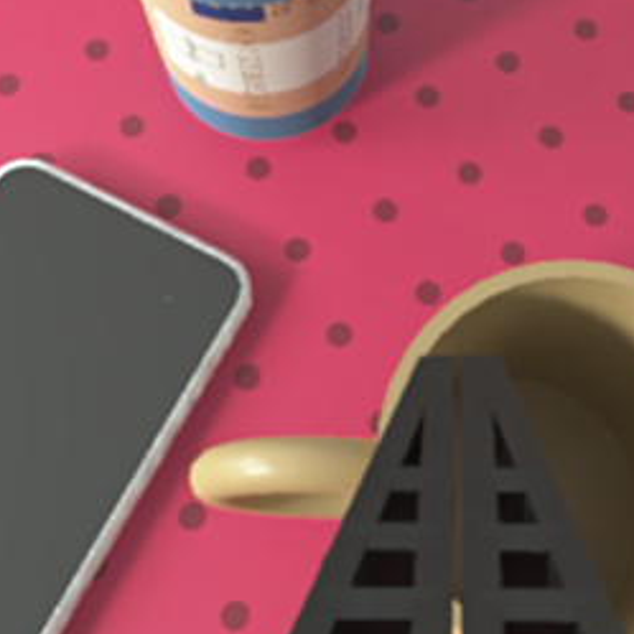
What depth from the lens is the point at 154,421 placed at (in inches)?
10.78

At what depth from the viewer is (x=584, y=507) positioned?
0.268 metres

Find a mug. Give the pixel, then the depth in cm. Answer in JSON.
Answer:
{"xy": [609, 434], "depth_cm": 27.2}

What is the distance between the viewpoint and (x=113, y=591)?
0.272 m

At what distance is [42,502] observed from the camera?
270 millimetres

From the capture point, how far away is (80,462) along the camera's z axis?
27.2cm

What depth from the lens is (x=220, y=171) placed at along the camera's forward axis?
299 mm

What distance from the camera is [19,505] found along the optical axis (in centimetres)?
27.0

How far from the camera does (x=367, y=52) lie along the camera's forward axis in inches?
12.10
